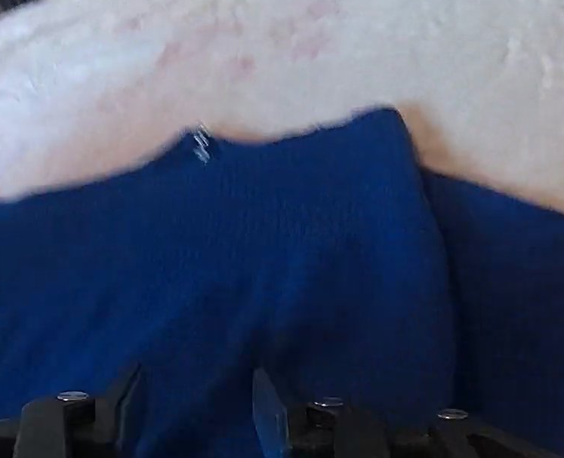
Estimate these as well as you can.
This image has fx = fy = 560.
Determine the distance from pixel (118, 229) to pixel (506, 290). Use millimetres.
I'd say 168 mm.
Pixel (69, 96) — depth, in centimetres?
The depth is 36.9 cm.
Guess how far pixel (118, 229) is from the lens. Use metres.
0.246 m or so.
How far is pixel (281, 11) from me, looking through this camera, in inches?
It's roughly 13.2 in from the lens.
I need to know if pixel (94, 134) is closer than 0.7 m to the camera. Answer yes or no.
Yes
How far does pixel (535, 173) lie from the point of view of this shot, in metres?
0.188 m or so.
